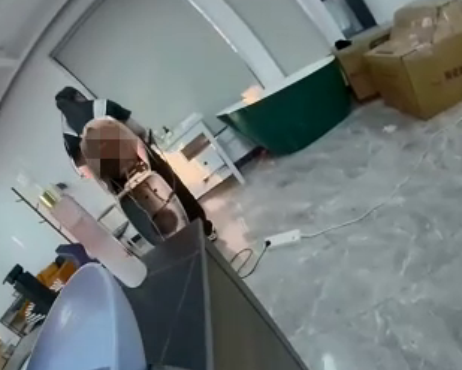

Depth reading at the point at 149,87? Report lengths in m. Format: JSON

{"answer_m": 2.58}

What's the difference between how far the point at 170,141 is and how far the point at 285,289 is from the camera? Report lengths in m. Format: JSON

{"answer_m": 1.14}

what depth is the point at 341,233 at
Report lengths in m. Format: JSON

{"answer_m": 1.23}

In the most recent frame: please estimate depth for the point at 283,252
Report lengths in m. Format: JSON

{"answer_m": 1.33}

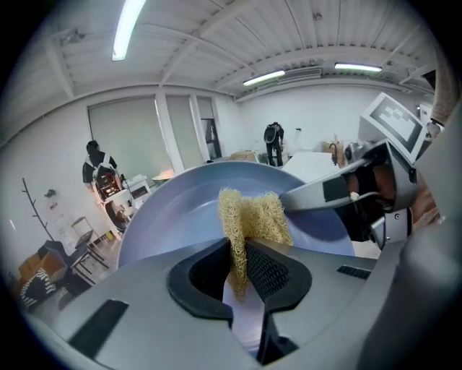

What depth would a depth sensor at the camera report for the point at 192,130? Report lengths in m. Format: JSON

{"answer_m": 2.89}

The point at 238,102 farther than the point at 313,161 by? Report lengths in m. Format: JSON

{"answer_m": 2.45}

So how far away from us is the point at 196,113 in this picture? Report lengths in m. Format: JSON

{"answer_m": 2.77}

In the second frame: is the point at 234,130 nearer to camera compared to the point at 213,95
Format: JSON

{"answer": false}

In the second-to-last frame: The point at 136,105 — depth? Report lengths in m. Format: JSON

{"answer_m": 2.60}

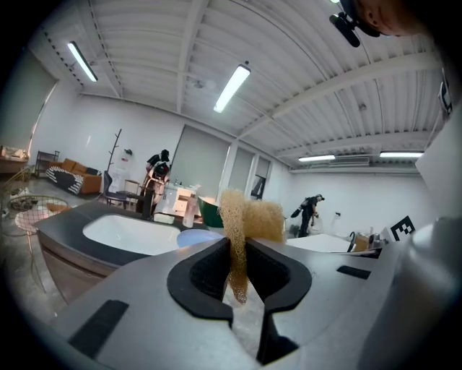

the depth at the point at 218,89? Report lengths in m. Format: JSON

{"answer_m": 1.76}

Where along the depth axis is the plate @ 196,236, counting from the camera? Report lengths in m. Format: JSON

{"answer_m": 0.51}

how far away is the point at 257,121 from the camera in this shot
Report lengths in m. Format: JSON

{"answer_m": 2.54}

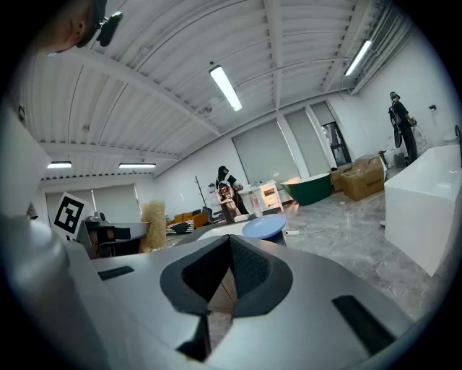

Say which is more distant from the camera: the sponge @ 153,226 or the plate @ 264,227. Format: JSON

{"answer": "plate"}

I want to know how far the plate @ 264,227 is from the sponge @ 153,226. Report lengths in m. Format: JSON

{"answer_m": 0.57}

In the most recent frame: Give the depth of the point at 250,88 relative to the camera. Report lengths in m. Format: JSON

{"answer_m": 1.99}

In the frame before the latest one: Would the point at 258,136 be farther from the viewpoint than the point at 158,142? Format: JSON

{"answer": true}

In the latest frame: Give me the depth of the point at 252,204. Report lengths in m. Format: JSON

{"answer_m": 0.81}

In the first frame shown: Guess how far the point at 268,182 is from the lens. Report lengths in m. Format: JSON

{"answer_m": 2.17}

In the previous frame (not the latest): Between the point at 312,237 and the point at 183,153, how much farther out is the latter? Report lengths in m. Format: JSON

{"answer_m": 1.33}

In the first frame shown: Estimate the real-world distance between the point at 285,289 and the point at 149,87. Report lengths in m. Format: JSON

{"answer_m": 2.51}

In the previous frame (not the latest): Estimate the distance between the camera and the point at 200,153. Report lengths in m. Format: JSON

{"answer_m": 3.17}

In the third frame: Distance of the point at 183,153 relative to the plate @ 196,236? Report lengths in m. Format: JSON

{"answer_m": 2.98}

